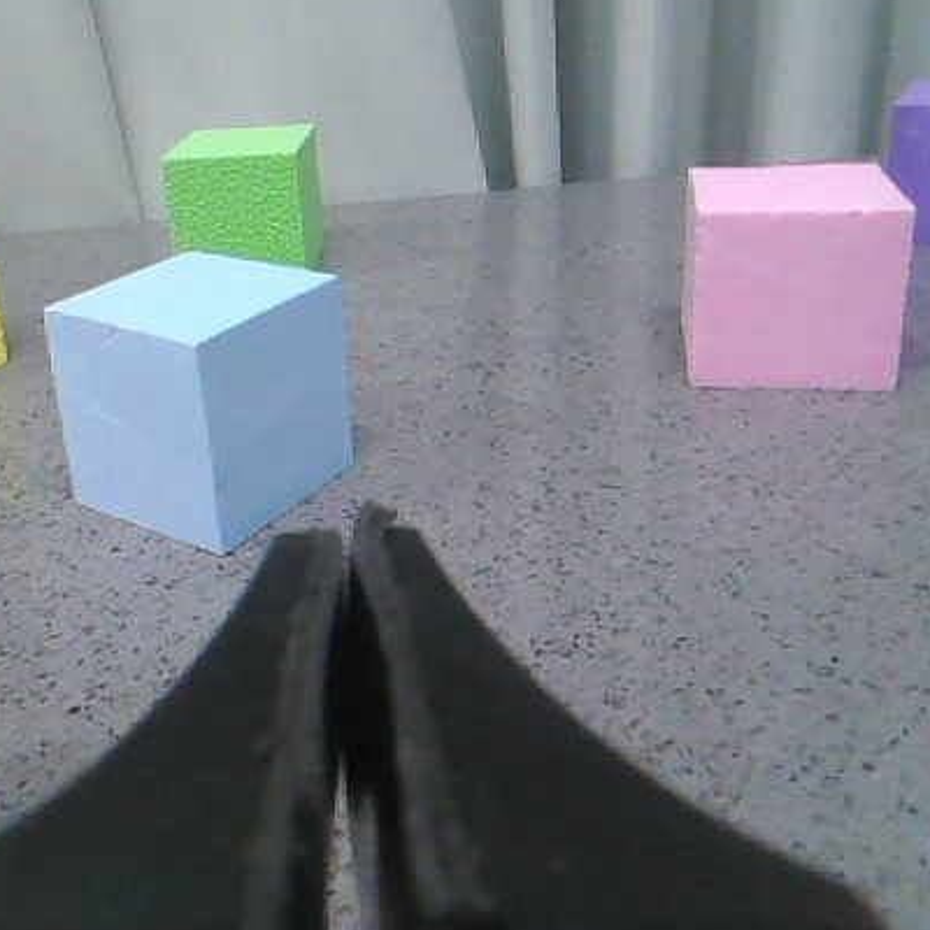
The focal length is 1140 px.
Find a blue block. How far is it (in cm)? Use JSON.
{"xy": [198, 366], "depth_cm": 28.3}
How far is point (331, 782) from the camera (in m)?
0.094
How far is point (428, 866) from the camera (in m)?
0.065
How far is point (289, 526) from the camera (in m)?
0.315
